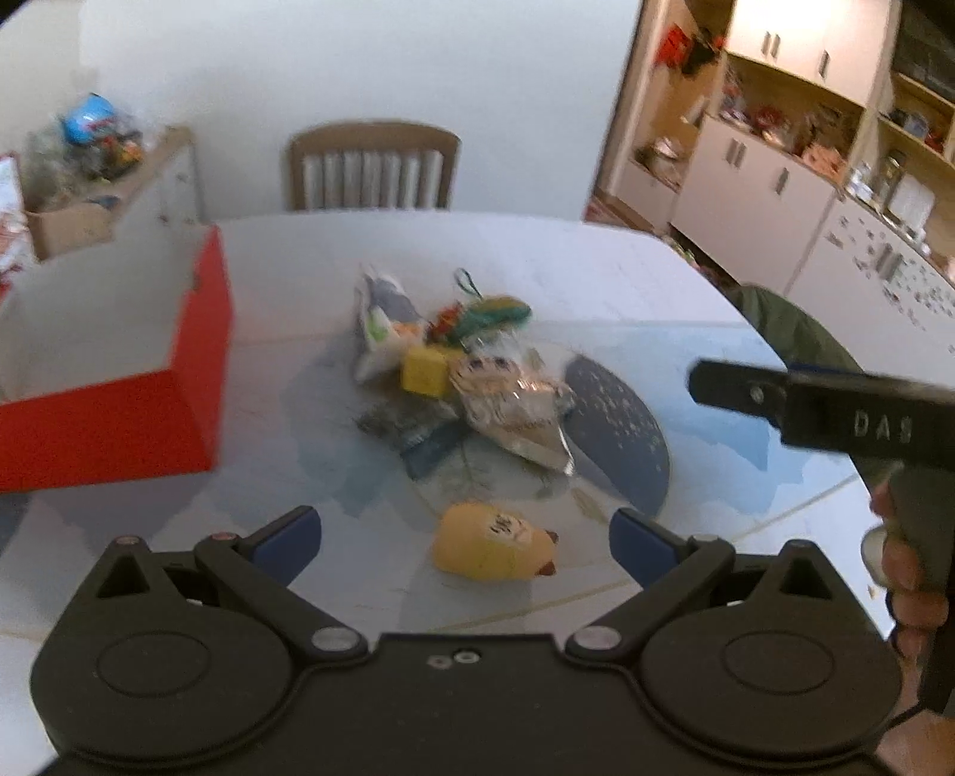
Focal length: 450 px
the yellow plush toy overall length (inches):
3.0
the open red box distance to camera (inches):
8.2
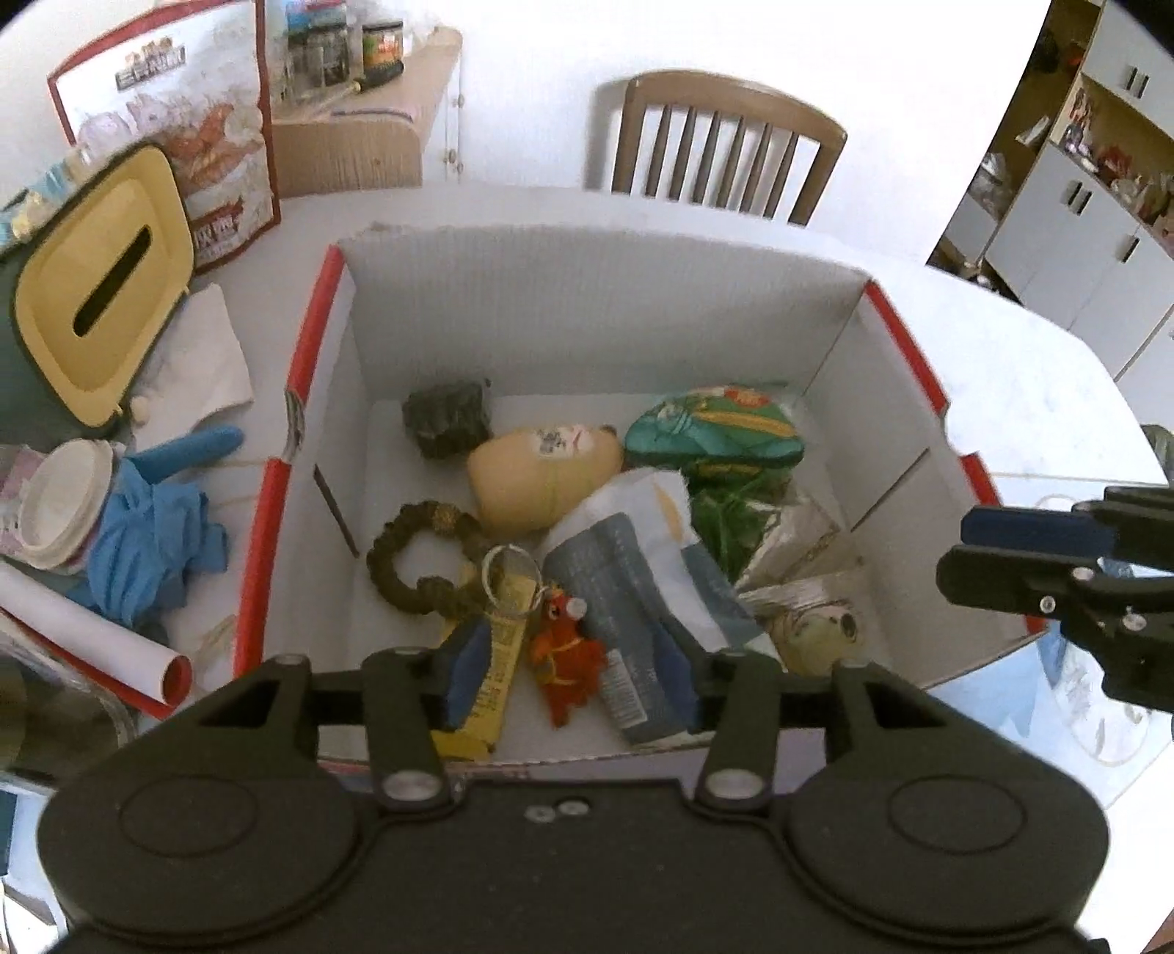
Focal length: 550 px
the red figurine keychain overall length (inches):
1.9
the red figurine keychain distance to camera (inches):
8.5
